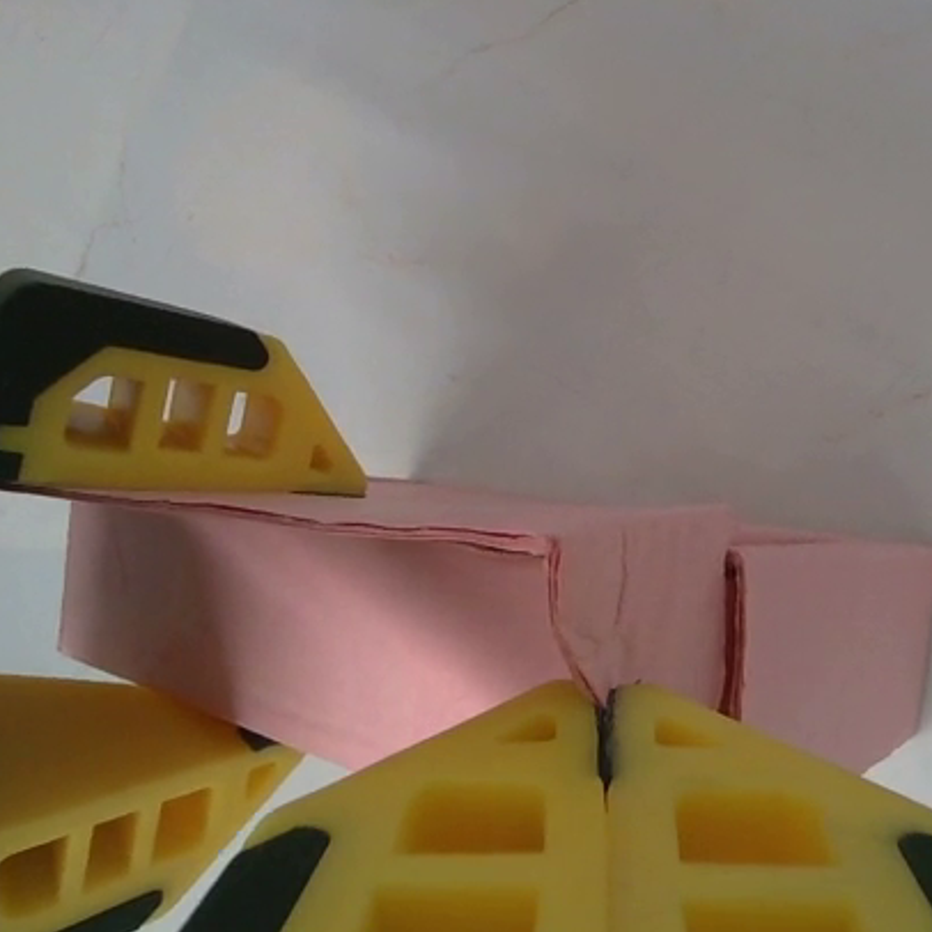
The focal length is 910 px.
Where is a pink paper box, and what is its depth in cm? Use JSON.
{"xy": [345, 627], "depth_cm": 13.4}
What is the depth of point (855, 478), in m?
0.205
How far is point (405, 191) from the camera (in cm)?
29.7
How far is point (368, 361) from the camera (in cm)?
29.4
